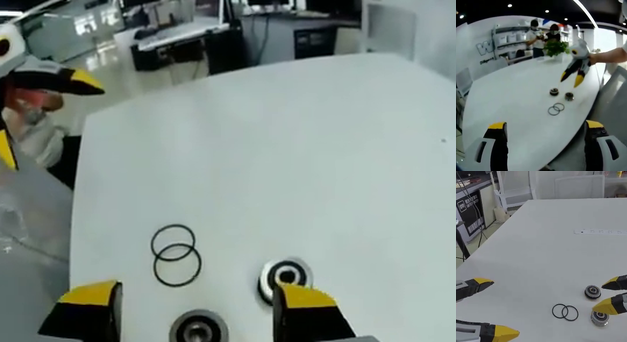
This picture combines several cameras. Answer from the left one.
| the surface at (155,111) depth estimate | 18in |
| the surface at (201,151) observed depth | 13in |
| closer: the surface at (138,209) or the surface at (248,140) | the surface at (138,209) |
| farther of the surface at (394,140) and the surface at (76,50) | the surface at (76,50) |
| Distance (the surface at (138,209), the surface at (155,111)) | 10in |
